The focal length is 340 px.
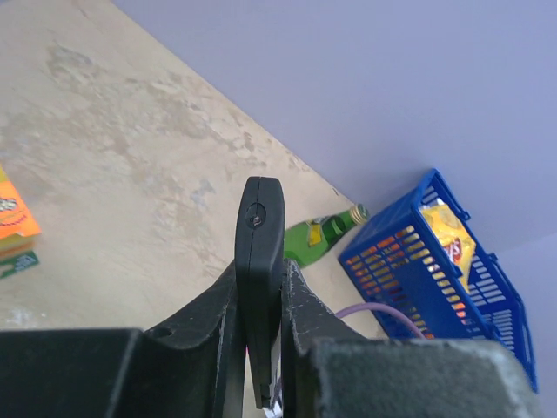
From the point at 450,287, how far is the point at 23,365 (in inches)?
25.76

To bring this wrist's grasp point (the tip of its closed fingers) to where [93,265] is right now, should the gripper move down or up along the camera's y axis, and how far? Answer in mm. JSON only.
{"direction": "down", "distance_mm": 35}

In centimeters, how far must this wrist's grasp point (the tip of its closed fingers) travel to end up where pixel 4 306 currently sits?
29.9

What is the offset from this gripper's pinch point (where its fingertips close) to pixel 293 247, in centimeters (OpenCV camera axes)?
(2.3, 3.0, 36.7)

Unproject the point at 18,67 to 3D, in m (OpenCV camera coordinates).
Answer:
(-0.331, -0.180, 0.418)

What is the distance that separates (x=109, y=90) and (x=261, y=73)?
0.284m

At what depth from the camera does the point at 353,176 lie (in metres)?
0.825

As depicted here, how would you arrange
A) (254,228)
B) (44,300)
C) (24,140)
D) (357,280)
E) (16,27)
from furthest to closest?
(357,280), (16,27), (24,140), (44,300), (254,228)

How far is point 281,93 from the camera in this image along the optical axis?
688 mm

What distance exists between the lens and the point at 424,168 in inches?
30.97

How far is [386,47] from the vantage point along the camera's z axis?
60.3 centimetres

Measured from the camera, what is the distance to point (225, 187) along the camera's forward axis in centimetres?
57.9

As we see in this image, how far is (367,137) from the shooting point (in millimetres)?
743

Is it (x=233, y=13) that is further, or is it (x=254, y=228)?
(x=233, y=13)

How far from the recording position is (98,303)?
36.0 cm

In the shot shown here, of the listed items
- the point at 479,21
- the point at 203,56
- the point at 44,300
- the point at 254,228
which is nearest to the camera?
the point at 254,228

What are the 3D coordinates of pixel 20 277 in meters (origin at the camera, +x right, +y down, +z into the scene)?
(-0.254, 0.063, 0.323)

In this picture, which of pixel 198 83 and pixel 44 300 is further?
pixel 198 83

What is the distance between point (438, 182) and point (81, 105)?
714 mm

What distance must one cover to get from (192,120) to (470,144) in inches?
22.79

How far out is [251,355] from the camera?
0.400 feet

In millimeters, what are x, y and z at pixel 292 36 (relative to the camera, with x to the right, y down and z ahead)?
(16, -315, 605)

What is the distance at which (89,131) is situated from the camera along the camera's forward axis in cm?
44.6

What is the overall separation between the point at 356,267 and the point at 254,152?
31.1 cm

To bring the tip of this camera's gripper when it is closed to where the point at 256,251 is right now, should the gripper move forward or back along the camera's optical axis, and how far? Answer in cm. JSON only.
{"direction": "back", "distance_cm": 5.8}

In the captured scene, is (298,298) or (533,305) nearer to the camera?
(298,298)

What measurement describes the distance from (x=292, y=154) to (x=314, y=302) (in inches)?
27.70
